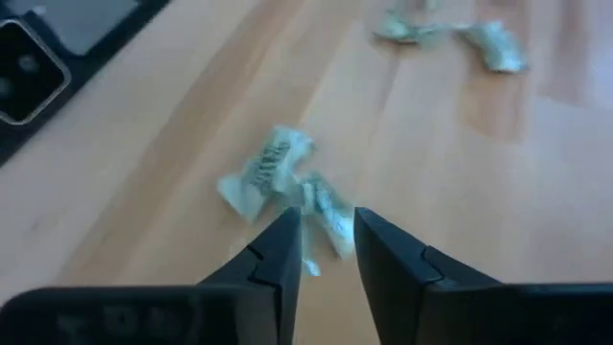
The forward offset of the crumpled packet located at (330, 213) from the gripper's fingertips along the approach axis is 3.6 cm.
